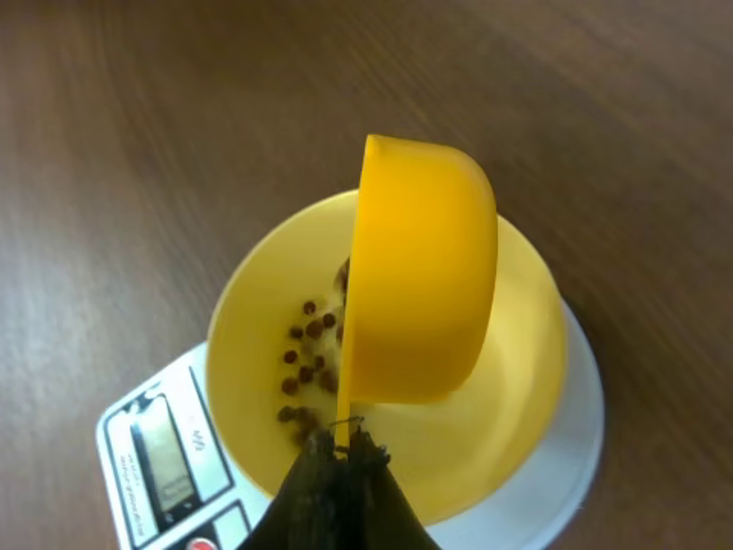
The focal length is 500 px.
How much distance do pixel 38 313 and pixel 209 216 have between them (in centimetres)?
12.9

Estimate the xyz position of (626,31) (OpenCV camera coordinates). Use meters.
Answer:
(0.171, -0.160, 0.330)

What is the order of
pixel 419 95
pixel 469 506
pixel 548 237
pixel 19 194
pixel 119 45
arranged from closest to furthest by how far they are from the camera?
1. pixel 469 506
2. pixel 548 237
3. pixel 419 95
4. pixel 19 194
5. pixel 119 45

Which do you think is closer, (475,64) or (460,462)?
(460,462)

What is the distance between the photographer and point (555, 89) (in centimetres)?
31.7

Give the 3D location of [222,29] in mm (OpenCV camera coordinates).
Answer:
(-129, -218, 434)

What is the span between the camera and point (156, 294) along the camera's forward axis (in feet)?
0.987

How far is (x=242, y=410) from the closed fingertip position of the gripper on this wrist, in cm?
9.0

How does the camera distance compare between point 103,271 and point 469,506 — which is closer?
point 469,506

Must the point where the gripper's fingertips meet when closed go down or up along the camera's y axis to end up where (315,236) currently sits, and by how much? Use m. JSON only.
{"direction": "up", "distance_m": 0.050}

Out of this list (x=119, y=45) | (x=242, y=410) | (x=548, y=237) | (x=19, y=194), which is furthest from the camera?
(x=119, y=45)

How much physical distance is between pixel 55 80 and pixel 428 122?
0.369 metres

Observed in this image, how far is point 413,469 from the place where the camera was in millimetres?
180

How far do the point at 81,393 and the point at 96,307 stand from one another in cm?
5.6

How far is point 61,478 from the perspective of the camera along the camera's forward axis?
25.3cm

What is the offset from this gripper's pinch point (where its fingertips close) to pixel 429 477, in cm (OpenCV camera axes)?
(2.6, 3.6, 8.0)

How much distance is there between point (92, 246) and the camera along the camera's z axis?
0.333m

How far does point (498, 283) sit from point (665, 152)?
0.532ft

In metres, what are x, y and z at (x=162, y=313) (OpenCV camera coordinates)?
(-0.123, 0.023, 0.293)

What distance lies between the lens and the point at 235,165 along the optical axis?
0.343 m

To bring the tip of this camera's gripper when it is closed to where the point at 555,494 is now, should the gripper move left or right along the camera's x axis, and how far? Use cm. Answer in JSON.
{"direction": "right", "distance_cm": 7.0}

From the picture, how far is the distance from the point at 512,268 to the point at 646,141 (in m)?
0.168

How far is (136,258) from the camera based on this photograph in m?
0.319

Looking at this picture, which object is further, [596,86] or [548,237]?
[596,86]

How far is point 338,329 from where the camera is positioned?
0.213m

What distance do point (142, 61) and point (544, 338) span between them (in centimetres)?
43.3

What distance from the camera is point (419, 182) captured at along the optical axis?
0.099 m
